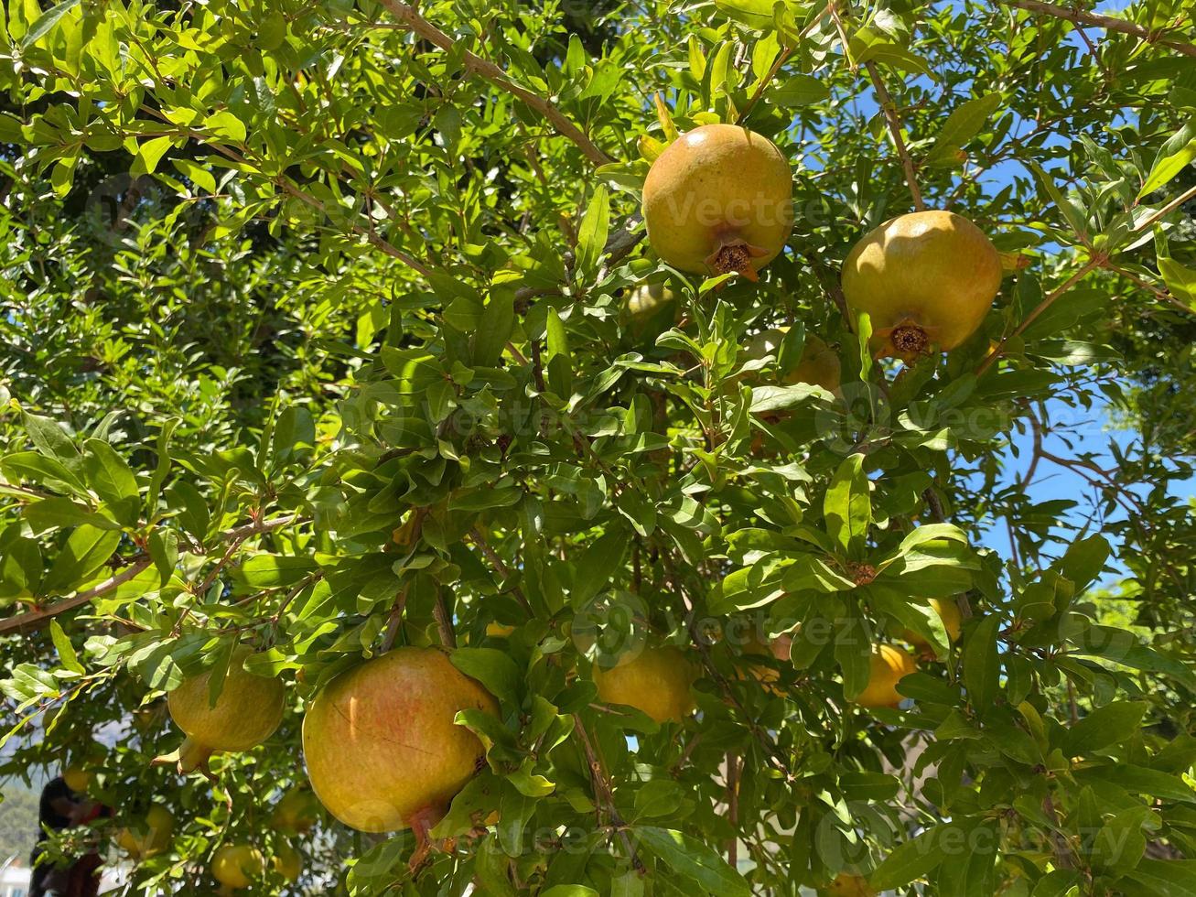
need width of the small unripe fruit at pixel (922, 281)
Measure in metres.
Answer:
0.083 metres
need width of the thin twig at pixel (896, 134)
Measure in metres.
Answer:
0.004 metres
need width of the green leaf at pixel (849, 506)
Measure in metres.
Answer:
0.022 metres
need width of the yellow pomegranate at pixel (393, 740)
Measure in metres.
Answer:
0.085 metres
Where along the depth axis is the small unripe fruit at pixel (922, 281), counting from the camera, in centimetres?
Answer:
67.5 centimetres
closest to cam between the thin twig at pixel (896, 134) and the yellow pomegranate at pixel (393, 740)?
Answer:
the yellow pomegranate
